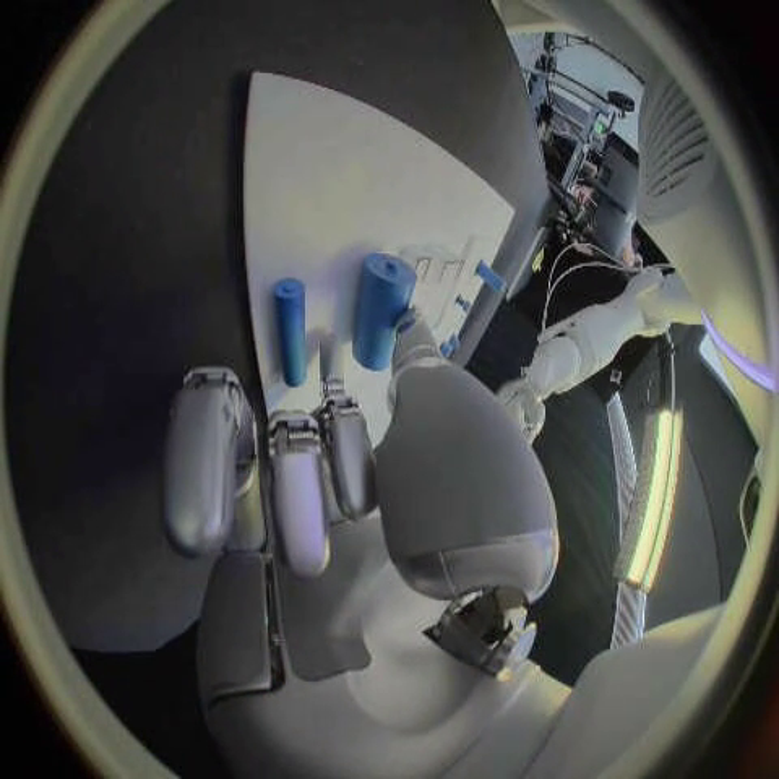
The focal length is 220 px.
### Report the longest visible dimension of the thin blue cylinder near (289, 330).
1.9 inches

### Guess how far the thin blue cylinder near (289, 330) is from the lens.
3.7 inches

